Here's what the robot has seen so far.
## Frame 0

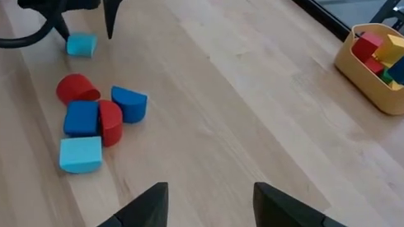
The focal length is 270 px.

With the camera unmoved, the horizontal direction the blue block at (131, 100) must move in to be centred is right.
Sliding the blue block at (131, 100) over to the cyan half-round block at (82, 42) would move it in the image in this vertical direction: up.
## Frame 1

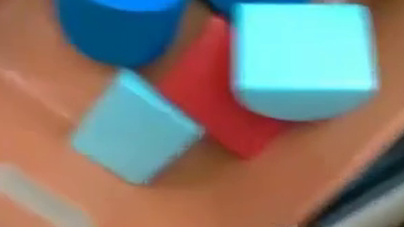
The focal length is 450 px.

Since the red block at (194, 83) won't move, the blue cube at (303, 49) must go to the left in the image to meet it.
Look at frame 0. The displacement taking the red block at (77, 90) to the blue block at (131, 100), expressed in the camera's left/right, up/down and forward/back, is 5.9 centimeters right, 1.3 centimeters down and 0.6 centimeters back.
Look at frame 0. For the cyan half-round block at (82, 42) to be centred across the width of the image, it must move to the right.
